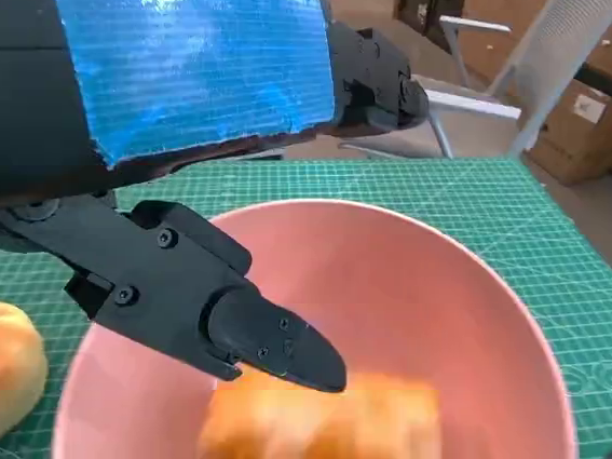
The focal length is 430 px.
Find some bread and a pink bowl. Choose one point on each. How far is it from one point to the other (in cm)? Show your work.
Bread: at (19, 362), depth ≈ 21.8 cm
Pink bowl: at (406, 301), depth ≈ 25.7 cm
Difference across the image ≈ 20.9 cm
Depth difference = 25.7 − 21.8 = 3.9 cm
Total distance = √(difference across the image² + depth difference²) = √(20.9² + 3.9²) = 21.3 cm
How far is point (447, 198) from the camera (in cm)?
41.4
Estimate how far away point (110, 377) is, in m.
0.171
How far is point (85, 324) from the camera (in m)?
0.277
